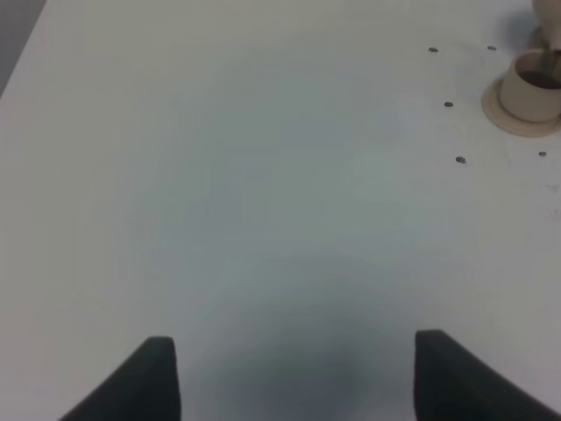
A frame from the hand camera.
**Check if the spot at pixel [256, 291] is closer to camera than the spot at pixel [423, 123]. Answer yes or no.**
Yes.

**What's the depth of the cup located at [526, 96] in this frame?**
37 cm.

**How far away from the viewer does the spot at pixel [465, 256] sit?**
33 cm.

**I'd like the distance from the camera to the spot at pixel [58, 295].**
31 cm.

